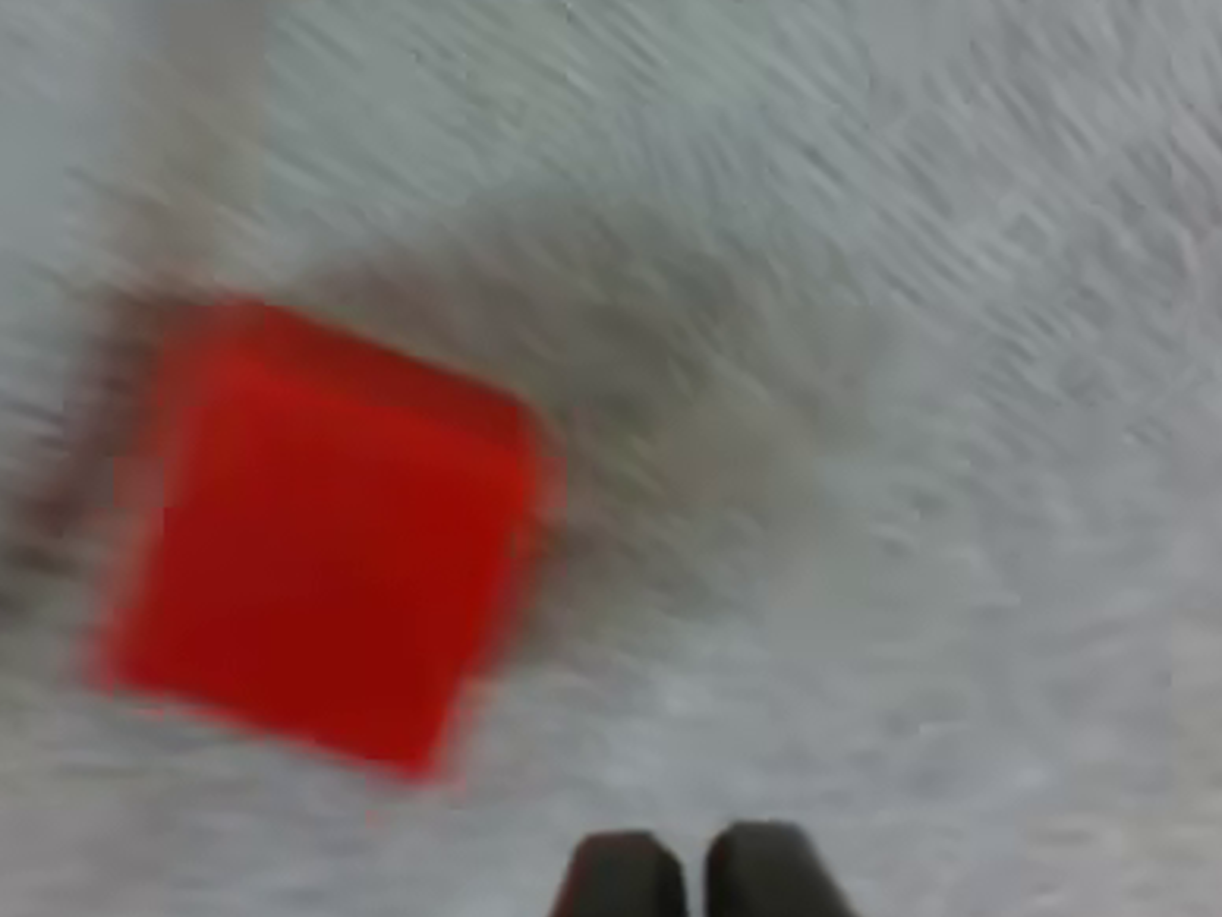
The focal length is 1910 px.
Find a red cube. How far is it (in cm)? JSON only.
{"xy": [325, 575], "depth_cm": 19.6}
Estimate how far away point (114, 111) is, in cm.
21.8
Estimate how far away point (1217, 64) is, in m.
0.227
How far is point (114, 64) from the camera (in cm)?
21.7
